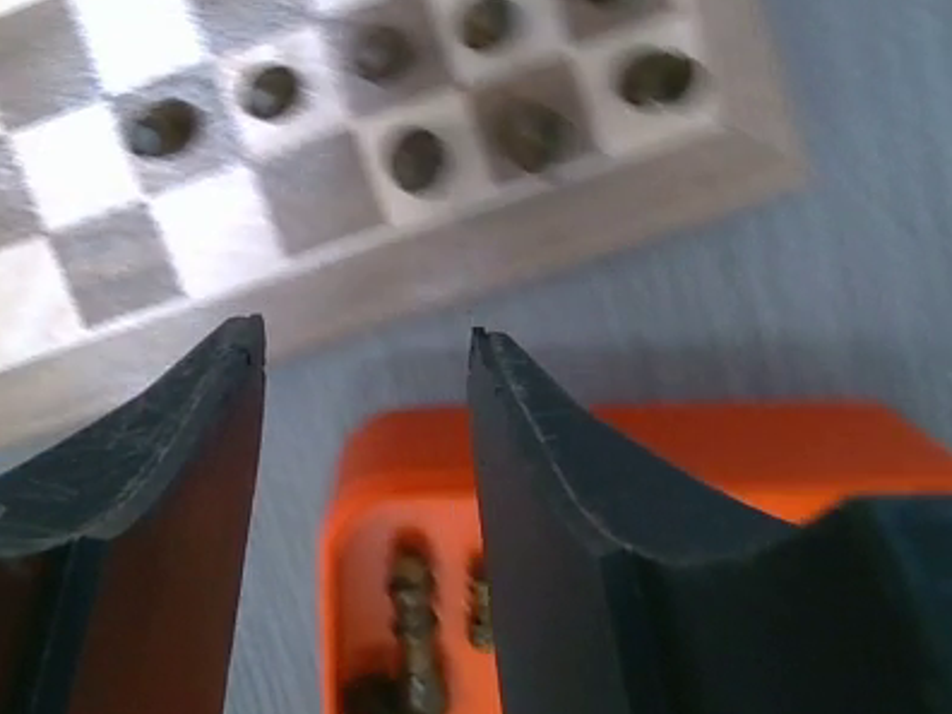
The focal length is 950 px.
Right or left: which way to slide the gripper toward the orange tray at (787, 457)?
Answer:
right
How far is the orange tray beyond where the jaws currently end, along the gripper axis? Use inches.
Answer:
1.3
